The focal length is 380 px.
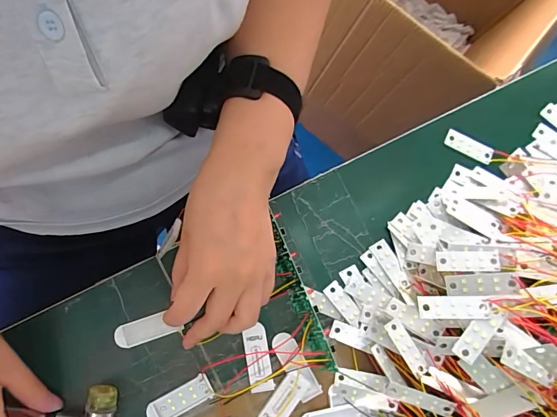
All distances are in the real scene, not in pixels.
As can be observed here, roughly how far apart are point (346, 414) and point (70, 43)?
1.071ft

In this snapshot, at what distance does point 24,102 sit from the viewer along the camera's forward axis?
190 mm

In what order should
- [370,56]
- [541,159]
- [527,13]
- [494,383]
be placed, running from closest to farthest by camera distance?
[494,383] < [541,159] < [370,56] < [527,13]

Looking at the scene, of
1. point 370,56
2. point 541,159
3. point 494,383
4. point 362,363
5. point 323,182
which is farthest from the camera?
point 370,56

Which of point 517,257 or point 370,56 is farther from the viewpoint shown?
point 370,56

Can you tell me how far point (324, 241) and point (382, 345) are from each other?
0.330 feet

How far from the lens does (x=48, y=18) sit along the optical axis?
176 mm

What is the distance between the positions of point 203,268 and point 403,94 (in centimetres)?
71.1

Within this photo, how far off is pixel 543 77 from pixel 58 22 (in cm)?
45.9

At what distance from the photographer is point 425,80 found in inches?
32.23

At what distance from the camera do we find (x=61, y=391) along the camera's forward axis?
27.4cm

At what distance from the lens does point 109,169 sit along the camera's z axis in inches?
13.02

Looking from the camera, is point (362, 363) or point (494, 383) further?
point (362, 363)

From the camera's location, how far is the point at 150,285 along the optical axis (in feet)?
1.016

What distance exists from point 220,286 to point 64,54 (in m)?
0.167

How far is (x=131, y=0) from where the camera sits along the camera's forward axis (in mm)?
188

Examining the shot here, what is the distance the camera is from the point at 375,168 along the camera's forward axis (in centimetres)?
38.0

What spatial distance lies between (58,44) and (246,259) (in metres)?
0.167

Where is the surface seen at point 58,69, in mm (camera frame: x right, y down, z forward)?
(-115, -72, 189)

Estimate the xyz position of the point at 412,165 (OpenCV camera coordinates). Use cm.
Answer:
(12.1, -3.8, 39.0)

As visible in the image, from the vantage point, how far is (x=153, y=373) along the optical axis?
0.295 metres

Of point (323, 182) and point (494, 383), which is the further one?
point (323, 182)

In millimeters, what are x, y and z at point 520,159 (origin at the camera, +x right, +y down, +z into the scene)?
(221, -42, 406)
